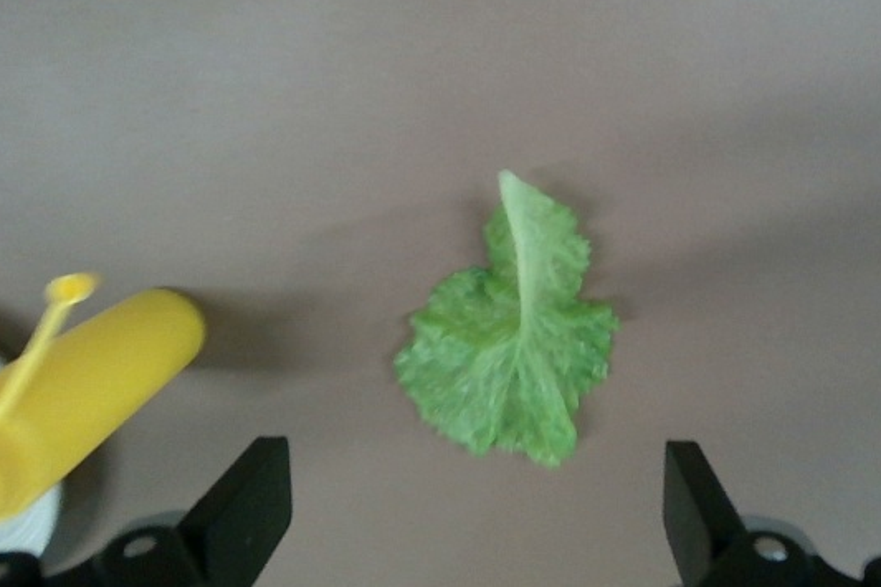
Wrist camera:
Operator: Suppose the leaf and the yellow squeeze bottle seen at (63, 397) swapped positions. From the camera's view, which side of the leaf would the yellow squeeze bottle seen at (63, 397) sit on, left or right?
A: left B: right
Robot: B
Operator: Suppose a straight sweep across the picture passes the leaf and then the yellow squeeze bottle seen at (63, 397). Does it end on the right or left side?
A: right B: left
Robot: B
